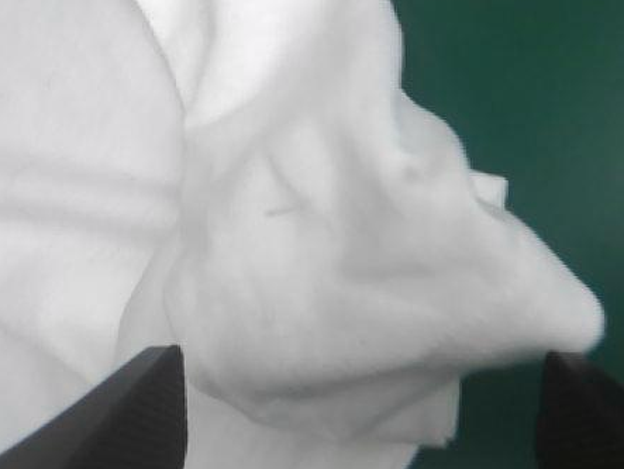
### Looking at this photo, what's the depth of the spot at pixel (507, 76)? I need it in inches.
approx. 6.8 inches

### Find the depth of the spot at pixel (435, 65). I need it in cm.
approx. 17.9 centimetres

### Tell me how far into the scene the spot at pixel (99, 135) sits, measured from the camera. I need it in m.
approx. 0.210 metres

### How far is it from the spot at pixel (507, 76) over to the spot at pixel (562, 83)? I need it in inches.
approx. 0.5 inches

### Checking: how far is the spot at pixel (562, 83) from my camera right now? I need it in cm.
approx. 16.7 centimetres

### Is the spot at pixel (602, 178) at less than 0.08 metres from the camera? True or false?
false

